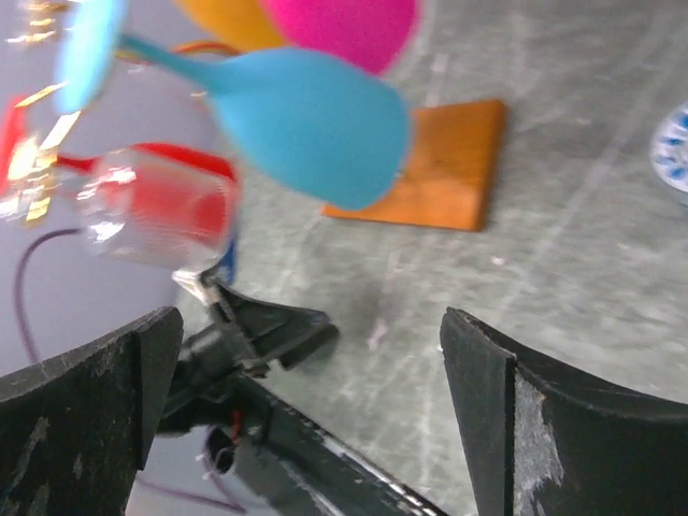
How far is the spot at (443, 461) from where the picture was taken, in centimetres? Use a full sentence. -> The estimated depth of the spot at (443, 461) from the camera is 41.6 cm.
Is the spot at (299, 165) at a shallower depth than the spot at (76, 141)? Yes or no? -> yes
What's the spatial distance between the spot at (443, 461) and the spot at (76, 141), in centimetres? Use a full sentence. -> The straight-line distance between the spot at (443, 461) and the spot at (76, 141) is 71.2 cm.
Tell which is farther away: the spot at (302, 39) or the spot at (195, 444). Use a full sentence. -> Between the spot at (302, 39) and the spot at (195, 444), the one lying at greater depth is the spot at (195, 444).
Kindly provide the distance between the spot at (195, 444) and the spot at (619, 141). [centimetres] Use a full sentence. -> Measured in 3D, the distance from the spot at (195, 444) to the spot at (619, 141) is 68.6 cm.
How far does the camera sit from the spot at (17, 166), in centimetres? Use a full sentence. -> The spot at (17, 166) appears at a camera distance of 24.1 cm.
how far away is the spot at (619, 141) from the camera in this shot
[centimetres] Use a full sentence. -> The camera sees the spot at (619, 141) at a depth of 35.5 cm.
